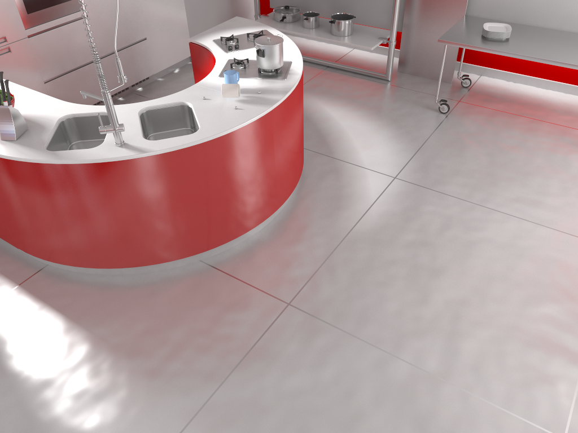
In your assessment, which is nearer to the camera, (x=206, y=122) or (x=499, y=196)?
(x=206, y=122)

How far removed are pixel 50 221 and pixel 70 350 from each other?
739mm

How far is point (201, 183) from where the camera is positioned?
2845 mm

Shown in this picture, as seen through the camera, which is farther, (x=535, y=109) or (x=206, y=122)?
(x=535, y=109)

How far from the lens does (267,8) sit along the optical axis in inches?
249

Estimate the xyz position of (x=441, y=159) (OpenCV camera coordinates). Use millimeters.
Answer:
(1236, -466, 4068)

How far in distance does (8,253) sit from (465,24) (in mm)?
4162

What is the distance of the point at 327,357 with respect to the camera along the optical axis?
2644 millimetres

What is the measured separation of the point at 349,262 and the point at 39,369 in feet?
6.08

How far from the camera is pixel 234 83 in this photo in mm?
3077

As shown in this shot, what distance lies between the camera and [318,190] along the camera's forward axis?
3777mm

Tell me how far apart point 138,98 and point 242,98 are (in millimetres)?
2396

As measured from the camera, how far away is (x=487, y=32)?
13.9ft

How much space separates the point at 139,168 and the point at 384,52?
398 centimetres

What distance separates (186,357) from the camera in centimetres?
266

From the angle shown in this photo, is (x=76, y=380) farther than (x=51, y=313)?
No

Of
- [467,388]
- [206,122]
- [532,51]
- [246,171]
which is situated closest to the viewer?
[467,388]

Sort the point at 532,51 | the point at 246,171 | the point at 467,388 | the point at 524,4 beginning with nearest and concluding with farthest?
the point at 467,388, the point at 246,171, the point at 532,51, the point at 524,4

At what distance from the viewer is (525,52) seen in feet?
13.1

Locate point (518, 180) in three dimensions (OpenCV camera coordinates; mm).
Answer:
(1751, -278, 3820)

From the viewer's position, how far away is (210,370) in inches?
102

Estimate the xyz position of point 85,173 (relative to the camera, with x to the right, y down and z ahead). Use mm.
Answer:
(-1062, -222, 2612)

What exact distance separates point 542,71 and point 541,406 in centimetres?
369
